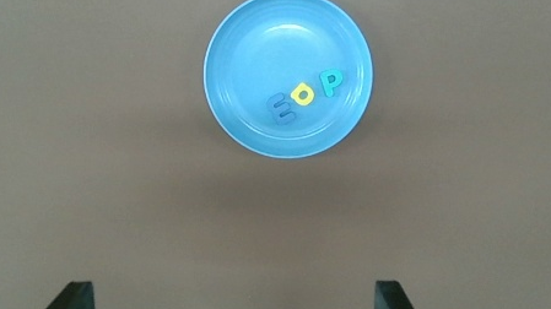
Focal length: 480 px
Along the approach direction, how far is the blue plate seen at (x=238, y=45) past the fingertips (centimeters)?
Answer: 41.5 centimeters
